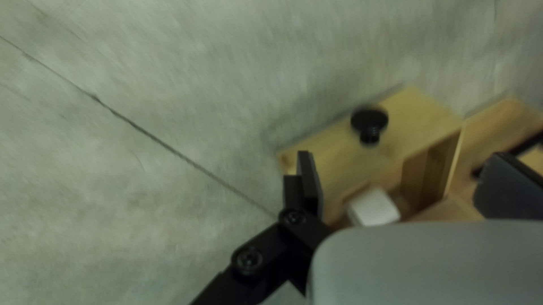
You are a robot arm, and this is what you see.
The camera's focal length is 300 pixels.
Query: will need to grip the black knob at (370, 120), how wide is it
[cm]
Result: roughly 2.8cm
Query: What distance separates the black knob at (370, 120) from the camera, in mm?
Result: The black knob at (370, 120) sits about 249mm away.
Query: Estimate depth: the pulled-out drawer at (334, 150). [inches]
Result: Close to 10.6in.
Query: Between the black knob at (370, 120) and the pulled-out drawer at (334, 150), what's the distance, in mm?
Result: Close to 41mm.
